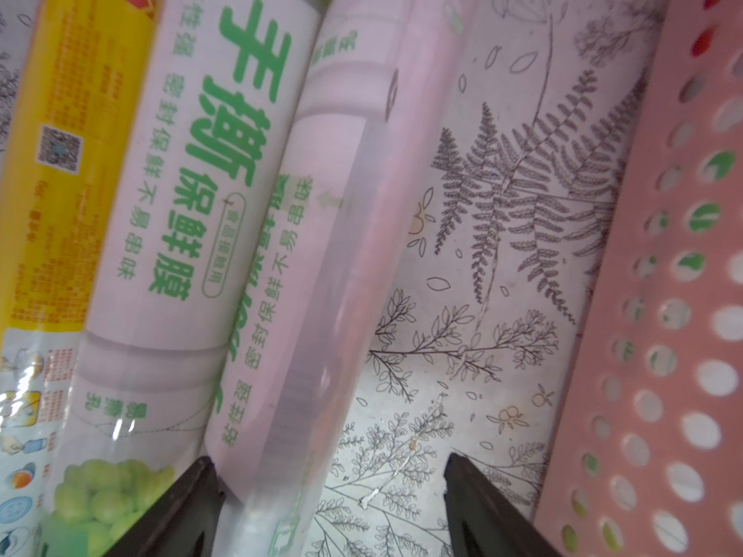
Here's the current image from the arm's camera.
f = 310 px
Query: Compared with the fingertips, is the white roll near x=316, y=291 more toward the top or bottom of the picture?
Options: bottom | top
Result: top
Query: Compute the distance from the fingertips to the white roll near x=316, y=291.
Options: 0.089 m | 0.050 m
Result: 0.050 m
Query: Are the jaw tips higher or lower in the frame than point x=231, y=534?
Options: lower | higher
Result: higher
